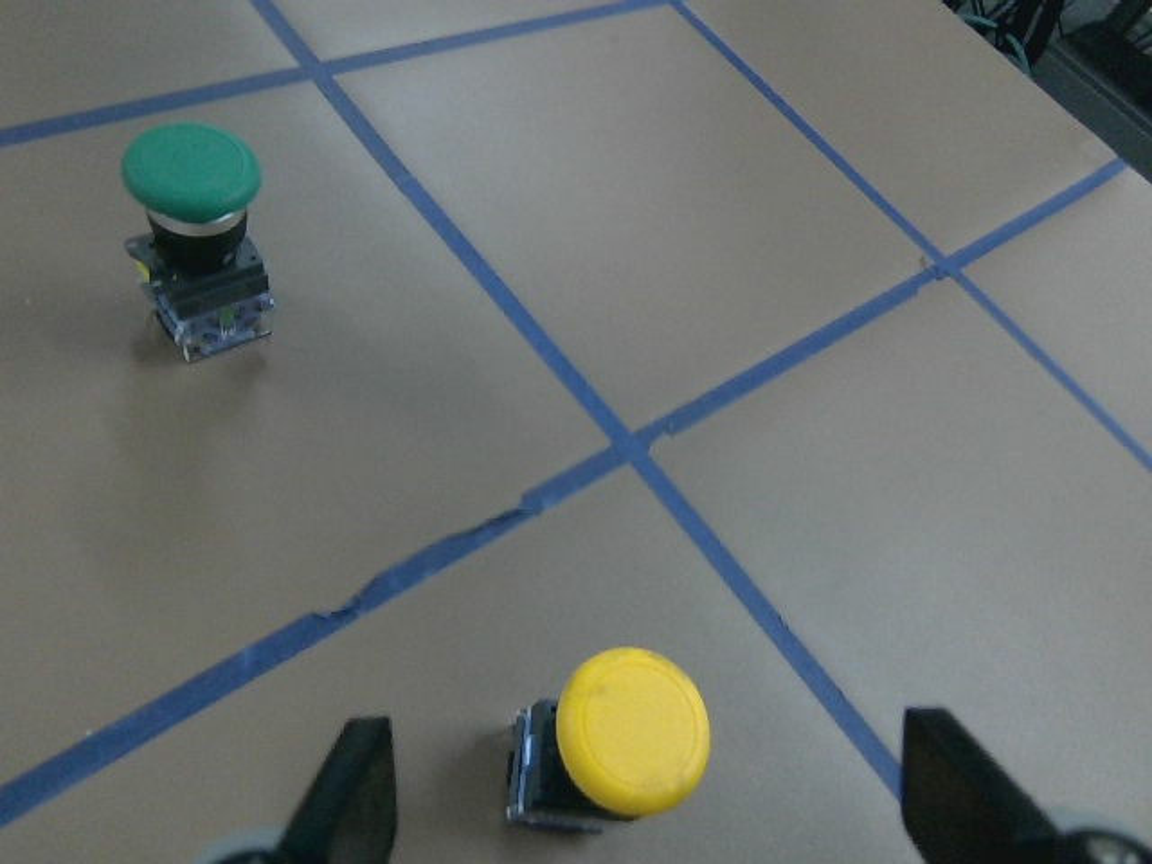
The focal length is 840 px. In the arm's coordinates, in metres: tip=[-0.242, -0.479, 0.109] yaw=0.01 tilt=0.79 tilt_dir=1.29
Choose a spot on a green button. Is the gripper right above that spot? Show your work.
Green button: pixel (189, 171)
Where the gripper would land: (587, 784)
Error right in the image ≈ -0.122 m
Error up in the image ≈ 0.163 m
Image right, in the arm's axes = (cos(yaw), sin(yaw)) = (cos(0.01), sin(0.01)) = (1.000, 0.010)
Image up, in the arm's axes = (-sin(yaw), cos(yaw)) = (-0.010, 1.000)
Move = error right * image right + error up * image up = -0.122 * (1.000, 0.010) + 0.163 * (-0.010, 1.000) = (-0.124, 0.162) m
New position = tip + move = (-0.242, -0.479) + (-0.124, 0.162) = (-0.366, -0.317) m
Distance to move = sqrt((-0.124)^2 + 0.162^2) = 0.204 m
Lined up (within 0.02 m)? 0.204 >= 0.02, so no
